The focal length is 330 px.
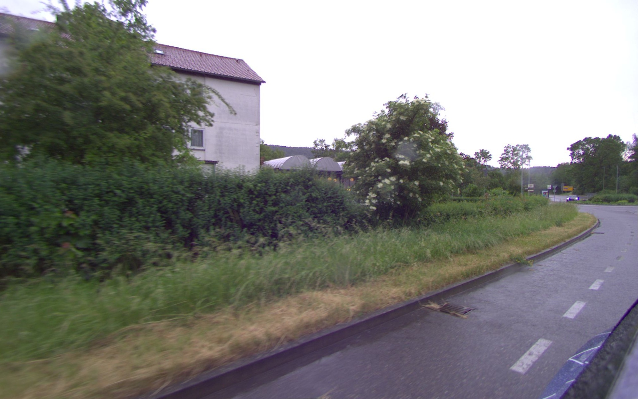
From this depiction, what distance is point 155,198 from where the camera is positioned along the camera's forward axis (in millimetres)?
5788

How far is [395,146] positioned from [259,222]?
5350 mm

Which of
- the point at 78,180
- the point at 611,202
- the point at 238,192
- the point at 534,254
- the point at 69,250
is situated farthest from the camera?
the point at 611,202

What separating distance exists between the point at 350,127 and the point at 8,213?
828cm

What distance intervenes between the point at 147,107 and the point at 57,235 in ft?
10.5

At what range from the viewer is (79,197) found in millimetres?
5146

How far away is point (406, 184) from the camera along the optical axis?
9.24 meters

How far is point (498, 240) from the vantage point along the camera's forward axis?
9.19 m

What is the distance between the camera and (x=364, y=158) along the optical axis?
10.7m

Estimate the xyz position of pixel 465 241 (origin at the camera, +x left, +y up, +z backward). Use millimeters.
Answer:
(-3607, -1049, -7906)

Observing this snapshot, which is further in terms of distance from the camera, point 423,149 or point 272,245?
point 423,149

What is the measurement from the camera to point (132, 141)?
5.89 meters

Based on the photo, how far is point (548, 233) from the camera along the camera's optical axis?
1158 centimetres

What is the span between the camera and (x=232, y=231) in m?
7.02

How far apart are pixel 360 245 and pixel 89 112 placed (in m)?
5.76

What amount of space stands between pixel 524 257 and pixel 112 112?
8.96 metres

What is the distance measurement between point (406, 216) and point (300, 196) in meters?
4.36

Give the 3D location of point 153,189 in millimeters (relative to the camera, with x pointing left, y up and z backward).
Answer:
(2807, 109, -5745)

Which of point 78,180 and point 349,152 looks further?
point 349,152

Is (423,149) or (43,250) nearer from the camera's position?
(43,250)

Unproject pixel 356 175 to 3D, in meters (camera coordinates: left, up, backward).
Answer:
(-1.35, 0.64, -10.79)

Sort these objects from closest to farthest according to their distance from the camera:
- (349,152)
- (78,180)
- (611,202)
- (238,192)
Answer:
(78,180)
(238,192)
(349,152)
(611,202)

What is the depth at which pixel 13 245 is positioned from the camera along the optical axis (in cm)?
471
